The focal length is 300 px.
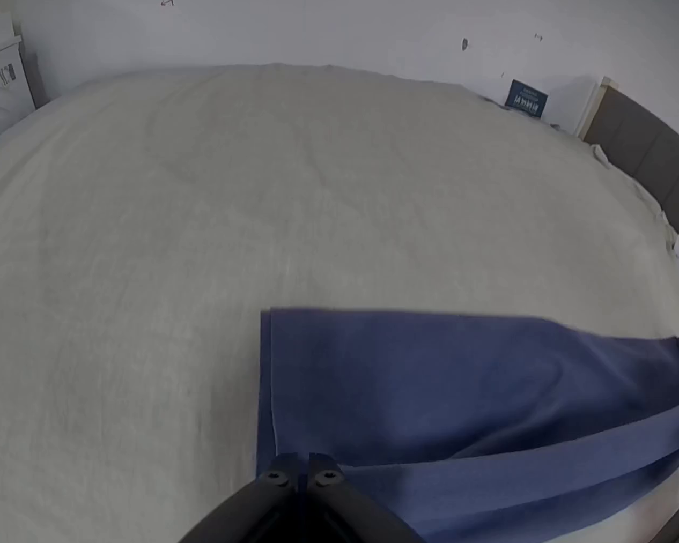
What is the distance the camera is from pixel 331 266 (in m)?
0.228

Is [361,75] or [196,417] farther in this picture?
[361,75]

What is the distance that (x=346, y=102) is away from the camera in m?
0.509

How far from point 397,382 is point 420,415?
24 millimetres

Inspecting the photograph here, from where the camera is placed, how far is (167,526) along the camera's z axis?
96mm

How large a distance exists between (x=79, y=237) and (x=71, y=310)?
89 millimetres

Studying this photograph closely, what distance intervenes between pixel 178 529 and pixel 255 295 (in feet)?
0.501

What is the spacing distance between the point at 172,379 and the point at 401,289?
0.168 metres

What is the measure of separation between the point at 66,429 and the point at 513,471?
0.825 ft

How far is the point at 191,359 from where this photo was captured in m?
0.161

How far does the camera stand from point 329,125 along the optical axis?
0.410 m

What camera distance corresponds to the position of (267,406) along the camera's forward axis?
0.151 meters

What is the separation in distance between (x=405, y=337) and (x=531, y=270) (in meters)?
0.183

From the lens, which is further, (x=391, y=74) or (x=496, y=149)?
(x=391, y=74)

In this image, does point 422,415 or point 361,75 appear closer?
point 422,415

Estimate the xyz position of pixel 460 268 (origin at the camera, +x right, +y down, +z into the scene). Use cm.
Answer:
(10.6, -0.5, 25.4)

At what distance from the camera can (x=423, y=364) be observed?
0.601 ft

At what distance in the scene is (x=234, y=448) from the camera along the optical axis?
0.435 feet

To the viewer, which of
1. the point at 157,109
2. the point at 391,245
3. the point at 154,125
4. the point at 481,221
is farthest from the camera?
the point at 157,109

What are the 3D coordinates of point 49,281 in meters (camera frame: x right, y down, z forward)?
(-0.243, -0.004, 0.178)

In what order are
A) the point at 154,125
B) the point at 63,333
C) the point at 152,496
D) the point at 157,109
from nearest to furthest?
1. the point at 152,496
2. the point at 63,333
3. the point at 154,125
4. the point at 157,109

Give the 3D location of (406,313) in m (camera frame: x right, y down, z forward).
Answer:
(0.047, 0.028, 0.209)

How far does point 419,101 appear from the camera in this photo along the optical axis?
619mm
